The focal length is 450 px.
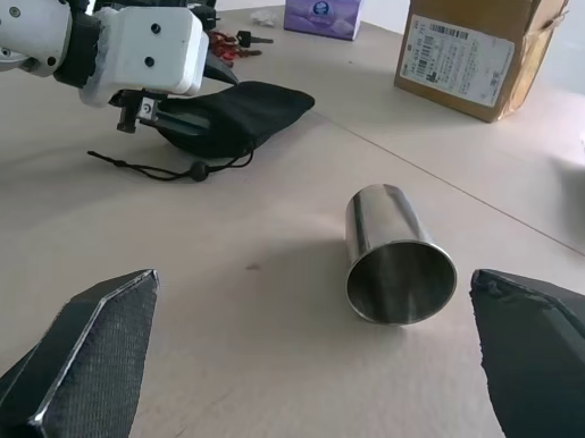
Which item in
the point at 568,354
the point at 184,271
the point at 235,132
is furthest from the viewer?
the point at 235,132

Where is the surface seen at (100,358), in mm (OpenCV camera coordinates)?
(-31, 22, 68)

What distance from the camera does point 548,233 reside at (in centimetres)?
34.9

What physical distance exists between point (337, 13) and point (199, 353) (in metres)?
0.62

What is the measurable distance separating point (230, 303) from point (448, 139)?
1.042 ft

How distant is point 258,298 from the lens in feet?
0.82

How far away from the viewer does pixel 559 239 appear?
0.34 metres

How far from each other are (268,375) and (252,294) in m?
0.05

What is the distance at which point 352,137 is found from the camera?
17.31 inches

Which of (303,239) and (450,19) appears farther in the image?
(450,19)

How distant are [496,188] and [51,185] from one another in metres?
0.36

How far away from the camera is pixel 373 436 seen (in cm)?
19.3

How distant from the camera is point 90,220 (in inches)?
11.33

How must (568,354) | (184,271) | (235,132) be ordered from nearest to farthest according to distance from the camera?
(568,354), (184,271), (235,132)

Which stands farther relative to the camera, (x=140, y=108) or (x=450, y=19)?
(x=450, y=19)

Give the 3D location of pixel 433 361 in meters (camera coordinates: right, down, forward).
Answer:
(0.073, 0.074, 0.232)

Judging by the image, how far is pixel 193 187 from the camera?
336mm

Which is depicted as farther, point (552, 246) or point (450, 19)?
point (450, 19)

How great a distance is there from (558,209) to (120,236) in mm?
346

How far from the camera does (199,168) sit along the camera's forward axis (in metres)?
0.34

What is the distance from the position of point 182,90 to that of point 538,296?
0.772ft

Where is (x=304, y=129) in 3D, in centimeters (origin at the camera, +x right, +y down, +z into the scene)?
(1.2, -8.7, 44.5)

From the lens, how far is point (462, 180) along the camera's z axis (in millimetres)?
396
